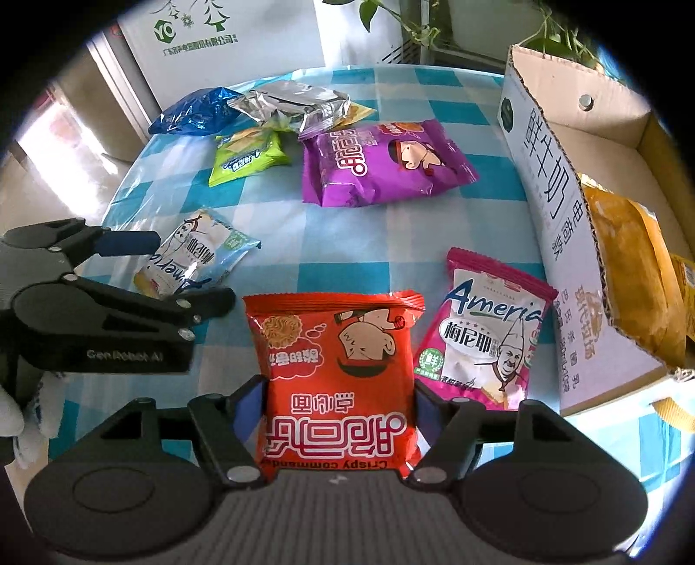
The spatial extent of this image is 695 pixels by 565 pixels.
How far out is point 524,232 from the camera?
0.195 meters

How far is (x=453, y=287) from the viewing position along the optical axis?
0.169m

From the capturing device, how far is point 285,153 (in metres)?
0.253

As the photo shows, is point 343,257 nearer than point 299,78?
Yes

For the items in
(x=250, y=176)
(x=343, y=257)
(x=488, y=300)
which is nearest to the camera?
(x=488, y=300)

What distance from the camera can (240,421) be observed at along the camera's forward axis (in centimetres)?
9.7

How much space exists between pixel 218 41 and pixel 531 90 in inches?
18.19

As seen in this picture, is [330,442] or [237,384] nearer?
[330,442]

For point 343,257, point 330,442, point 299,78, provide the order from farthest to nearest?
point 299,78, point 343,257, point 330,442

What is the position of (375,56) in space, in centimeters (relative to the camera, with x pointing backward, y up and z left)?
(-44.0, 41.3, -6.5)

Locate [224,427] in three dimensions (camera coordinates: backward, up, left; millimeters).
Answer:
(-73, -32, 28)

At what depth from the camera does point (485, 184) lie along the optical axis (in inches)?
8.61

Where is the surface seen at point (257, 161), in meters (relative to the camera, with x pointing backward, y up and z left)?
(-0.238, 0.108, 0.064)

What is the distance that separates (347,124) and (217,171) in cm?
11.4

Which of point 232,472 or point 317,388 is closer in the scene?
point 232,472

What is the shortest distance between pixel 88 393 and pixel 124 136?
83.6 centimetres

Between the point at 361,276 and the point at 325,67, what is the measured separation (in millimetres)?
348

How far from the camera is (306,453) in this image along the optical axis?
0.369ft

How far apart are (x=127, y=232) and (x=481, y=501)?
0.806 feet

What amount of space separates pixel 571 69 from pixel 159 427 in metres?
0.378

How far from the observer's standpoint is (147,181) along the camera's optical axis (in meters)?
0.277

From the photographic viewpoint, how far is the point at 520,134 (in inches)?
7.98

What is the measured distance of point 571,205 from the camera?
0.136 m
